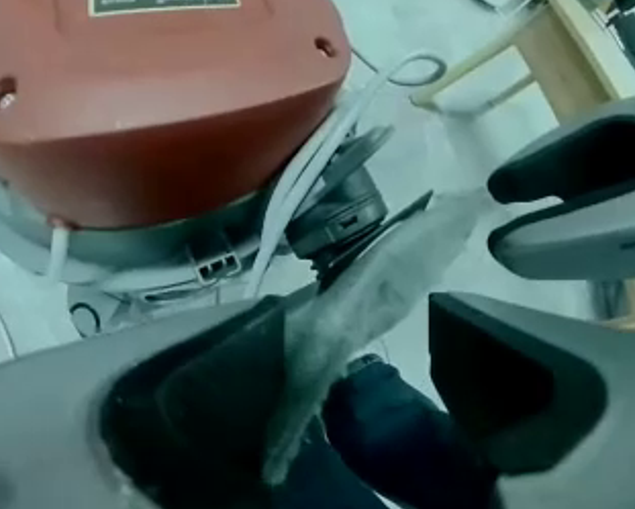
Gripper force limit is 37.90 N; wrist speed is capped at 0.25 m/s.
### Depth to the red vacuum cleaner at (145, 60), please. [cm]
8.0

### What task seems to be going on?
The gripper seems to be handling a piece of thin, translucent material beside a machine.

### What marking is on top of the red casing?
A dark rectangular label with a pale border is partly visible at the top edge.

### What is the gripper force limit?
37.90 N

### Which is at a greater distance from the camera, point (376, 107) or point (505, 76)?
point (505, 76)

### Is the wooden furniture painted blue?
No, it's pale wood.

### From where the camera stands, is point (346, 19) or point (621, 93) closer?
point (621, 93)

